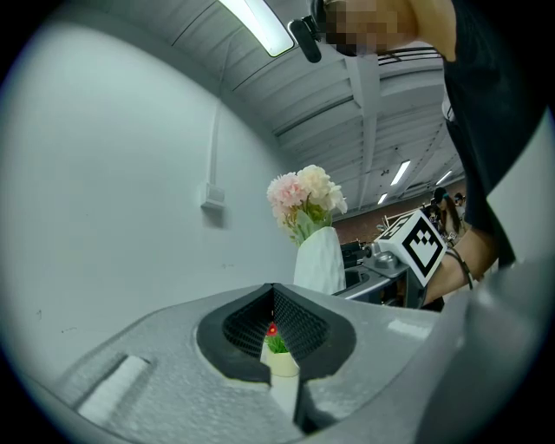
**Question:** Would you say the spot at pixel (231,271) sits under 60 inches away from the camera? Answer yes or no.
**Answer:** Yes.

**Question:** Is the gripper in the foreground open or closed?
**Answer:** Partly open

**Question:** Estimate, in the real 3D scene, the distance from the white wall box at pixel (213,198) to the spot at pixel (250,301). Give it in inches.
**Answer:** 38

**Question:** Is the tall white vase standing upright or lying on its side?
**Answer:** Standing upright

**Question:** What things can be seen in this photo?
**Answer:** A white vase of pale flowers, a small potted plant with a red top, a person in a dark shirt, a device with a black-and-white marker, a wall box and ceiling lights.

**Question:** Measure how far the spot at pixel (379,295) and the spot at pixel (293,340) are from each other. Give it in inches.
**Answer:** 4

